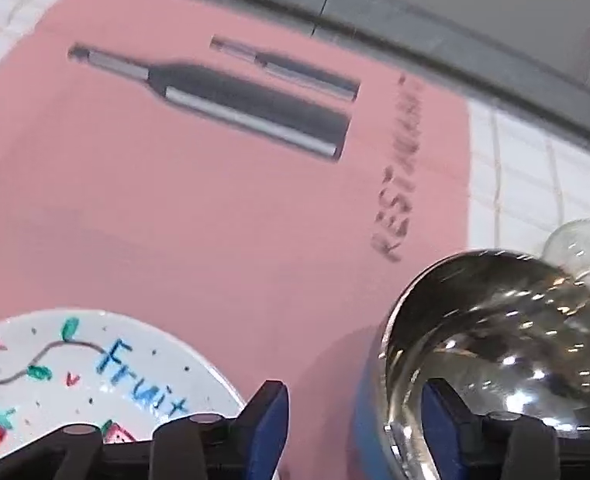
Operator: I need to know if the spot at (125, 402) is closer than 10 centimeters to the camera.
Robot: No
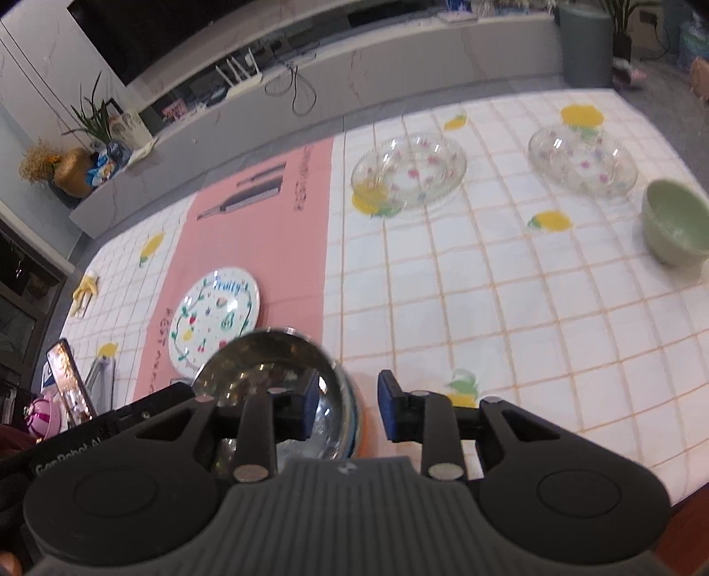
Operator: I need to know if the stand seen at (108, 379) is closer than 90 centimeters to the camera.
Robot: Yes
